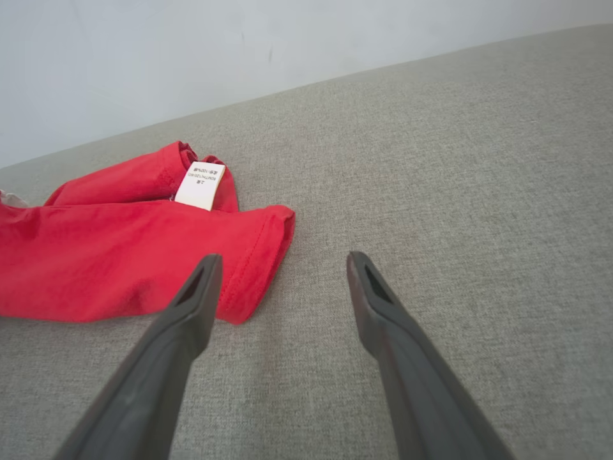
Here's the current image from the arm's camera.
- Find a red jersey. Give the pixel, then the depth in centimeters.
- 78,255, 18.5 cm
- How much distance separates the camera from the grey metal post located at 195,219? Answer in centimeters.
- not in view
